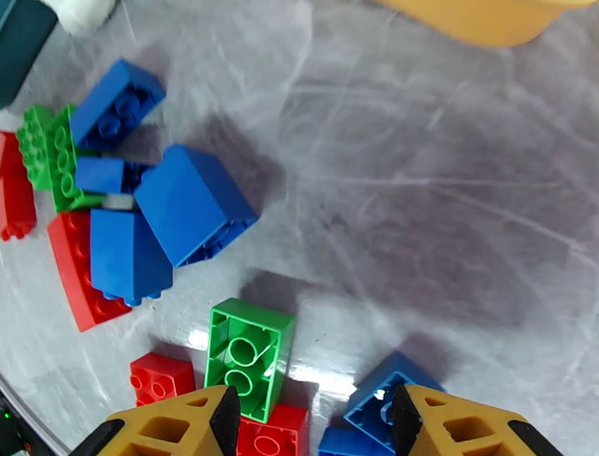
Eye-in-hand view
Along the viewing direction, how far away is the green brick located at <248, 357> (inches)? 5.4in.
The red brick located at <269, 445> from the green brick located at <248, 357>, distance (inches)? 1.8in.
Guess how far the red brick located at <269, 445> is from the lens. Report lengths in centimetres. 13.4cm.
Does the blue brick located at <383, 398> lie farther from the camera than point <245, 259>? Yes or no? No.
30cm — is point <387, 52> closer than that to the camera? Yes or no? Yes.
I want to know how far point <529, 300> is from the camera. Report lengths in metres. 0.121m.
